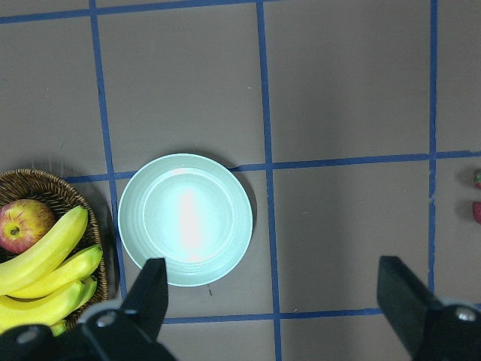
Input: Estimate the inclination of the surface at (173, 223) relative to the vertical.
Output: 88 degrees
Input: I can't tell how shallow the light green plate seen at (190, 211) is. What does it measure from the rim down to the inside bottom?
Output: 1.6 centimeters
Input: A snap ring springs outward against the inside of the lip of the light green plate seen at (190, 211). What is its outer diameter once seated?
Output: 18.5 centimeters
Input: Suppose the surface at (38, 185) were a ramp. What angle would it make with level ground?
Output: 34 degrees
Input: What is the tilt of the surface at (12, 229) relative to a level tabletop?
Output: 6 degrees
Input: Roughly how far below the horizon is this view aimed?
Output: 82 degrees
